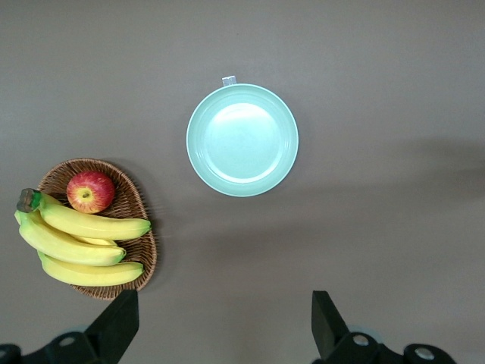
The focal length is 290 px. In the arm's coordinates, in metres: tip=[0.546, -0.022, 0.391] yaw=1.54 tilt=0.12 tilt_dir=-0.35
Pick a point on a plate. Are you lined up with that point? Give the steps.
Plate: at (241, 130)
Going straight down, the gripper lands at: (246, 177)
Offset right in the picture ≈ -0.009 m
Offset up in the picture ≈ 0.084 m
Picture right, in the arm's axes = (cos(yaw), sin(yaw)) = (cos(1.54), sin(1.54)) = (0.031, 1.000)
Picture up, in the arm's axes = (-sin(yaw), cos(yaw)) = (-1.000, 0.031)
Move = offset right × picture right + offset up × picture up = -0.009 × (0.031, 1.000) + 0.084 × (-1.000, 0.031) = (-0.084, -0.006) m
Target = tip + move = (0.546, -0.022) + (-0.084, -0.006) = (0.462, -0.028) m
Distance to move = √((-0.084)² + (-0.006)²) = 0.084 m
Lined up (within 0.02 m)? 0.084 ≥ 0.02, so no
